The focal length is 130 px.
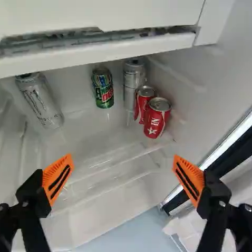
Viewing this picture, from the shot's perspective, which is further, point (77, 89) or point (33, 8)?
point (77, 89)

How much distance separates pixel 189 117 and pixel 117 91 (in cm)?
28.0

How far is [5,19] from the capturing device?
88 millimetres

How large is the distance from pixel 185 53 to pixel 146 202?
596mm

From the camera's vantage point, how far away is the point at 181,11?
0.465 ft

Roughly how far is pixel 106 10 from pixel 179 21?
89 mm

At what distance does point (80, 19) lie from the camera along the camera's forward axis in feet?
0.354

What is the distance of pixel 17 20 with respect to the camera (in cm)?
9.1

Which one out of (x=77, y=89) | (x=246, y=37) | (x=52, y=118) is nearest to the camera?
(x=246, y=37)

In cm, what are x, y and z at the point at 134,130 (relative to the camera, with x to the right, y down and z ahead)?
(4.0, 2.2, 57.4)

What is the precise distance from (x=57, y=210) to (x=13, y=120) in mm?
291

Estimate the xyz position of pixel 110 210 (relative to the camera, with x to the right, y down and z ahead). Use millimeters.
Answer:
(-70, 381, 546)

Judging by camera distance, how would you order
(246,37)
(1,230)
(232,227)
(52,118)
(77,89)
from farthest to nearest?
(77,89), (52,118), (246,37), (232,227), (1,230)

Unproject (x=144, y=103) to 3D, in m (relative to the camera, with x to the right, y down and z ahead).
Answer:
(0.049, -0.059, 0.341)

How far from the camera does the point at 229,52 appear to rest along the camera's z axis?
0.598ft

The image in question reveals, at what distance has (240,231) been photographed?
0.310ft

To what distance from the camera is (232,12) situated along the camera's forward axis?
164mm

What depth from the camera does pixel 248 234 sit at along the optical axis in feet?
0.260

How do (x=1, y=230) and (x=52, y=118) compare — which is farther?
(x=52, y=118)

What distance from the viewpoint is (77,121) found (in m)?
0.476

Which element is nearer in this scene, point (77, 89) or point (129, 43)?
point (129, 43)

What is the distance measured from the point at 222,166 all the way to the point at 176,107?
156 mm

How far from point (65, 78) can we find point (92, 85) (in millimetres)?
83
